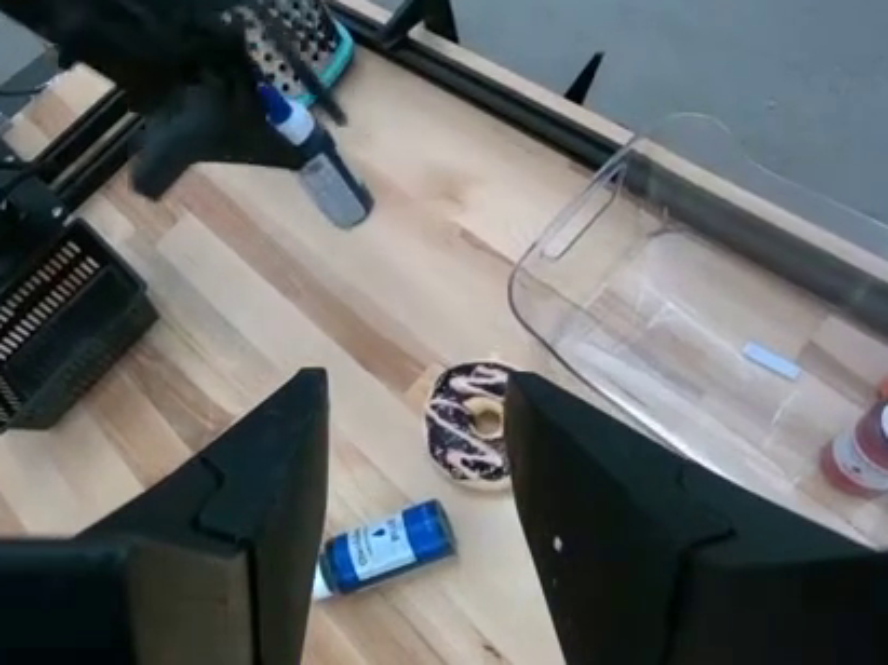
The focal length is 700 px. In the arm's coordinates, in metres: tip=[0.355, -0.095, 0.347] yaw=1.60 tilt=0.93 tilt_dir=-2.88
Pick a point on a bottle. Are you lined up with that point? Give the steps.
Bottle: pixel (327, 165)
Spot straight below the gripper: (553, 614)
Error right in the picture: about -0.097 m
Error up in the picture: about 0.246 m
Picture right, in the arm's axes = (cos(yaw), sin(yaw)) = (cos(1.60), sin(1.60)) = (-0.029, 1.000)
Picture up, in the arm's axes = (-sin(yaw), cos(yaw)) = (-1.000, -0.029)
Move = error right * picture right + error up * picture up = -0.097 * (-0.029, 1.000) + 0.246 * (-1.000, -0.029) = (-0.243, -0.104) m
Goal = tip + move = (0.355, -0.095) + (-0.243, -0.104) = (0.112, -0.199) m
Length of the move = sqrt((-0.243)^2 + (-0.104)^2) = 0.264 m
Lined up (within 0.02 m)? 0.264 >= 0.02, so no
